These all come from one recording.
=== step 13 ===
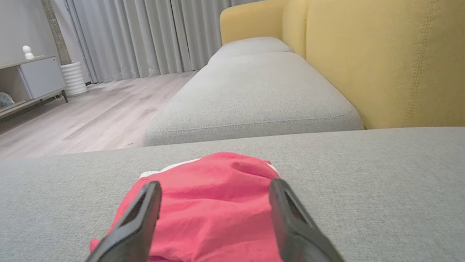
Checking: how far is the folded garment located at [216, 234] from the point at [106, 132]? 1.86 meters.
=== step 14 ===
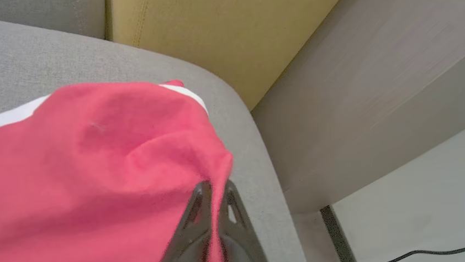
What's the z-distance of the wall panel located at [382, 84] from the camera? 0.43 meters.
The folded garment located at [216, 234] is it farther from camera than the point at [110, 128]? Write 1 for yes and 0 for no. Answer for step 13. 0
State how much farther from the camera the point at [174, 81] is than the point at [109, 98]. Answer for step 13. 0.45 meters.
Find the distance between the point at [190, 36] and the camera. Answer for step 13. 3.71 meters.
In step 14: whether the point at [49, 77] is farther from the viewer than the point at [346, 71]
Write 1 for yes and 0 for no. 0
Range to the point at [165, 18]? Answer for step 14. 0.40 meters.
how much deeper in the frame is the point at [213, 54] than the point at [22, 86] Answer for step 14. 0.24 meters.
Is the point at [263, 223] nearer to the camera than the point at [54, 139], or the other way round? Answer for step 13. The point at [263, 223].
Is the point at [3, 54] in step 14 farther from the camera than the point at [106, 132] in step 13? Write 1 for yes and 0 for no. 0
